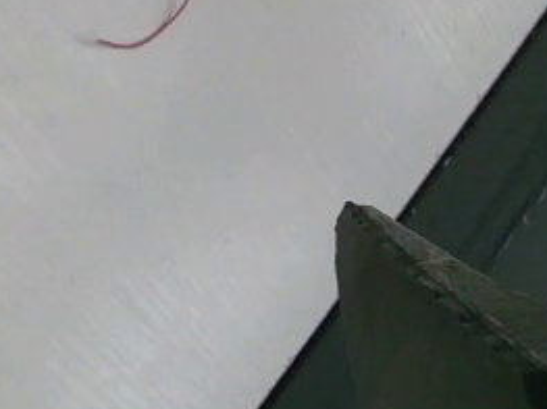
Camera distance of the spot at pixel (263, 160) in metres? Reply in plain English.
The camera is 0.352 meters from the spot at pixel (263, 160).

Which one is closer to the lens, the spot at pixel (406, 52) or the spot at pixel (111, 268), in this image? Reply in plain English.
The spot at pixel (111, 268) is nearer.

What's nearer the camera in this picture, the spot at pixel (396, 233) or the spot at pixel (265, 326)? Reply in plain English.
the spot at pixel (396, 233)

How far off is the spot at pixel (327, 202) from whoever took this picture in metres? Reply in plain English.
Maybe 0.378 meters.

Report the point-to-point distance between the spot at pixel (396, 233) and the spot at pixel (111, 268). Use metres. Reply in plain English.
approx 0.200 meters

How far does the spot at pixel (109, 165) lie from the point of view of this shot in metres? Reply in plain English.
Roughly 0.306 meters from the viewpoint.

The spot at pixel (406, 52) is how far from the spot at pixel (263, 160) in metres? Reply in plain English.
Roughly 0.088 meters.

